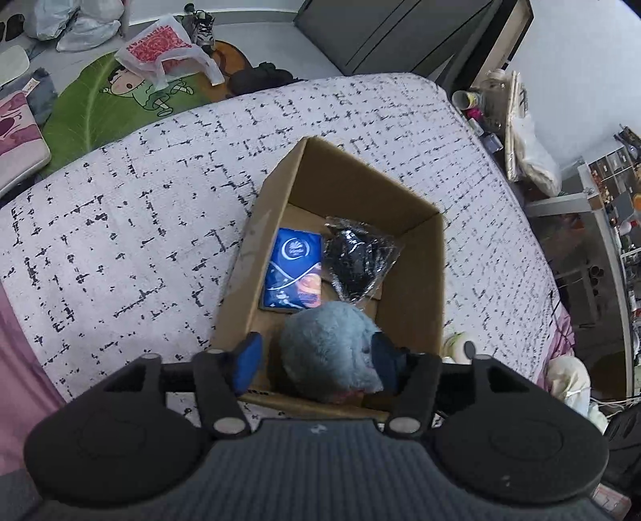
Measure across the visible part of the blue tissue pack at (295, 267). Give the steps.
Physical size: about 7.0 cm
Opposite edges: (289, 309), (301, 230)
Apparent size = sqrt((301 - 289)^2 + (309 - 230)^2) = 80 px
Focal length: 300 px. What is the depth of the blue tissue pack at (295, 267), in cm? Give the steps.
Depth = focal length * physical size / apparent size = 300 * 7.0 / 80 = 26.2 cm
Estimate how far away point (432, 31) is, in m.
0.86
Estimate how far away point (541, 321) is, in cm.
51.7
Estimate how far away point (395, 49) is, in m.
1.02
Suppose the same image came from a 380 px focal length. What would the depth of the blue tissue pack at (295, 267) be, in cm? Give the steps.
Depth = focal length * physical size / apparent size = 380 * 7.0 / 80 = 33.2 cm
